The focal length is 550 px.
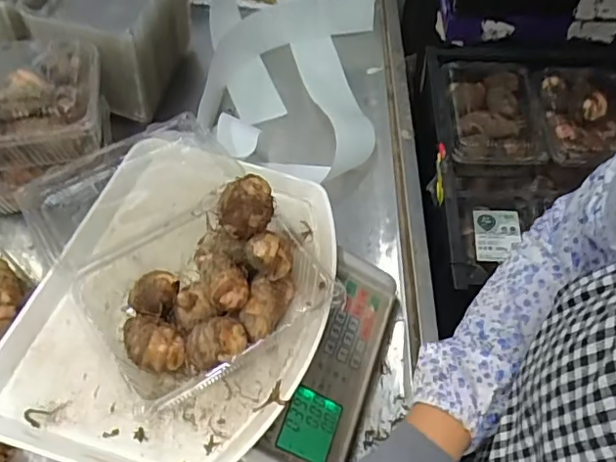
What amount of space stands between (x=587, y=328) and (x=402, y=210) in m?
0.399

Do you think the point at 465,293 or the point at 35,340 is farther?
the point at 465,293

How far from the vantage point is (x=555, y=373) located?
26.7cm

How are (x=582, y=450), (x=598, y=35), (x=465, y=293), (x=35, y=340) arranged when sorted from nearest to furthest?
(x=582, y=450) < (x=35, y=340) < (x=465, y=293) < (x=598, y=35)

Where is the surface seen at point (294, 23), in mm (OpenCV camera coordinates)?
(-15, -278, 779)

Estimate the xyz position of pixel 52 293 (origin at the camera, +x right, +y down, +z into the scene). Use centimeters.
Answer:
(-20.9, 5.2, 47.2)

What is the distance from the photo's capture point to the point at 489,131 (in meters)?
0.722

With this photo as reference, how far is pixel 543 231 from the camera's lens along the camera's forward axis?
401 mm

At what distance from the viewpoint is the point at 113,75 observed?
698 millimetres

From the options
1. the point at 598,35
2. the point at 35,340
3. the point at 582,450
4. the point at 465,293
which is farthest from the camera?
the point at 598,35

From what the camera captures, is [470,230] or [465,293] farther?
[470,230]

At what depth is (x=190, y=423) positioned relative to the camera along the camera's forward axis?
0.421m

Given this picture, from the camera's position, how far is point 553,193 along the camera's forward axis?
765mm

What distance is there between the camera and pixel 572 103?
742 millimetres

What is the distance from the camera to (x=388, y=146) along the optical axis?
69.4cm

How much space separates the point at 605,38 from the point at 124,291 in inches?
28.22

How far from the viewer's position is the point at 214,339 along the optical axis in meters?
0.411

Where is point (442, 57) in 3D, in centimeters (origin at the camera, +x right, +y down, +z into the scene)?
(18.6, -23.6, 76.4)

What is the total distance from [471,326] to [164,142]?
0.347m

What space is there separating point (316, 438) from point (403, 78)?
1.599 feet

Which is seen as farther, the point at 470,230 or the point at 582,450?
the point at 470,230

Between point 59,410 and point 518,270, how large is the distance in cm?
36.4

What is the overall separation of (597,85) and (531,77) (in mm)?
94
